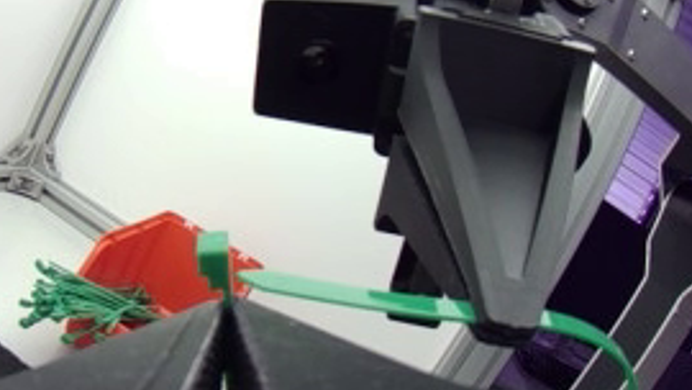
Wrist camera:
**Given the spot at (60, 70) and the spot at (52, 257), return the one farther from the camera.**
the spot at (60, 70)

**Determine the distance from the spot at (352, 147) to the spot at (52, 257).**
42.4 centimetres

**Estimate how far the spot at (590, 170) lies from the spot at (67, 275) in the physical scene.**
64.4 centimetres

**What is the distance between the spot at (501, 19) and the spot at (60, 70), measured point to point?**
80.8 centimetres

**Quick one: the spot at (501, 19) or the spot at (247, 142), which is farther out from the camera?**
the spot at (247, 142)

